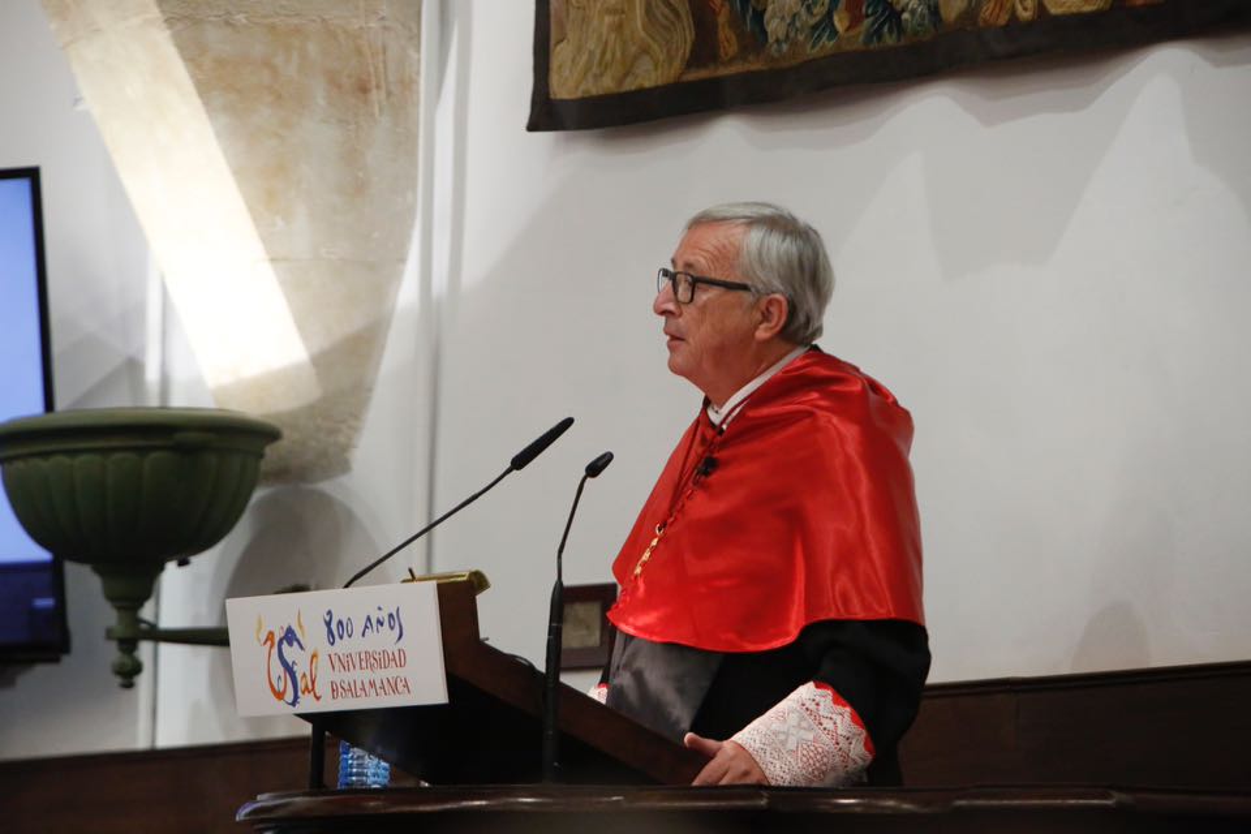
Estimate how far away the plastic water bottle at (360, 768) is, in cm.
718.7
